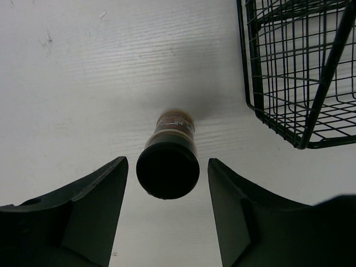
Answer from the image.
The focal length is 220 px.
pixel (98, 196) camera range	9.5cm
pixel (184, 40) → the black cap at (168, 167) length	13.0cm
the black cap at (168, 167) distance to camera	13.6cm
foreground pick, pixel (184, 40) vs pixel (333, 158)	pixel (184, 40)
camera range to pixel (256, 232)	6.3cm
est. distance pixel (40, 10) to pixel (256, 232)	25.1cm
